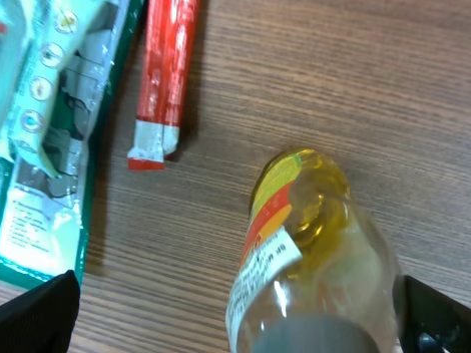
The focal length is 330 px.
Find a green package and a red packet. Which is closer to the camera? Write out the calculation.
Green package: at (3, 214), depth ≈ 22.9 cm
Red packet: at (172, 13), depth ≈ 18.1 cm
Compare the depths: 18.1 < 22.9
Closer: red packet
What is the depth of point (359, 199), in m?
0.205
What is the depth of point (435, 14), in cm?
17.5
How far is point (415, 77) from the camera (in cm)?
18.4
